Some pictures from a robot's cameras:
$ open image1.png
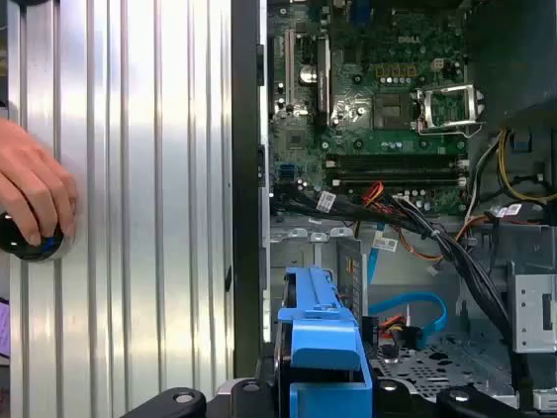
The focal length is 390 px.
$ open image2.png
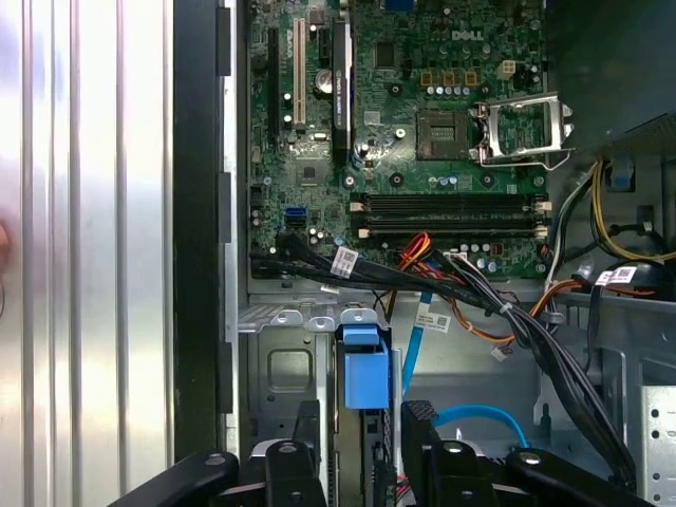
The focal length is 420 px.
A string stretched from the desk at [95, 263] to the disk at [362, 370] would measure 27.2 centimeters.
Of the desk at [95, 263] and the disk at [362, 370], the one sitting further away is the desk.
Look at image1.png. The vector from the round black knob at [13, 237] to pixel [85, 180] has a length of 9.6 centimeters.
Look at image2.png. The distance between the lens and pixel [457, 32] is 34.7 centimeters.
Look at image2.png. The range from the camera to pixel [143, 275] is 35.7 centimeters.
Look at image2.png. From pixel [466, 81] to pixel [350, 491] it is 30.9 centimeters.
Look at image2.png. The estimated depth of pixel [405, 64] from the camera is 33.9 centimeters.
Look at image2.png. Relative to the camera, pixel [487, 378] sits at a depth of 35.9 centimeters.
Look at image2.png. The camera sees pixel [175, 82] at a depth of 18.1 centimeters.
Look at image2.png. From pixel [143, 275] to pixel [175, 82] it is 21.9 centimeters.
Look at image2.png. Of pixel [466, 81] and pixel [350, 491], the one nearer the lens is pixel [350, 491].
